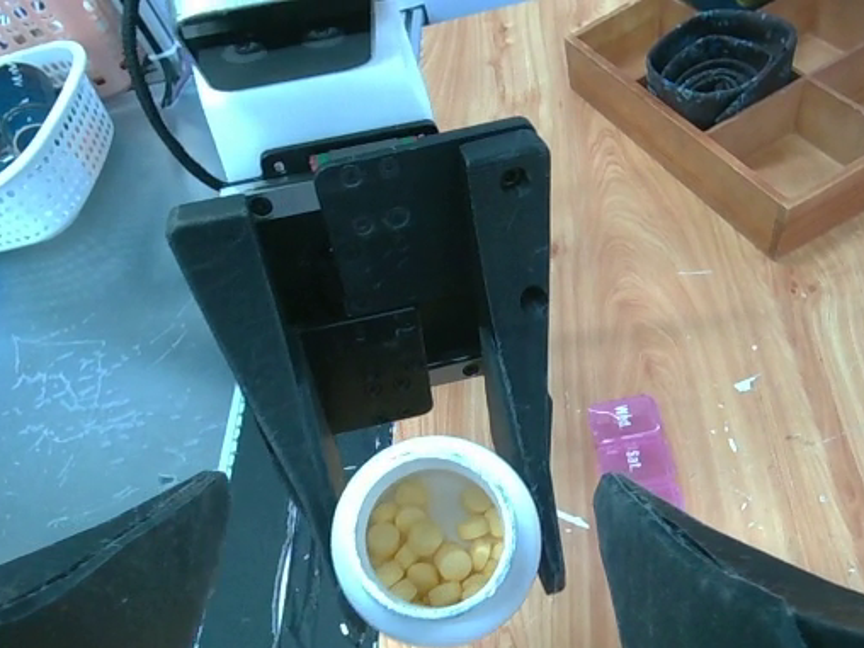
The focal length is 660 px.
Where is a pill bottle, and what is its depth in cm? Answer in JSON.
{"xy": [446, 463], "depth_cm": 15.4}
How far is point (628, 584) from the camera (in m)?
0.125
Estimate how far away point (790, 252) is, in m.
0.441
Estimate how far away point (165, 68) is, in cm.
74.5
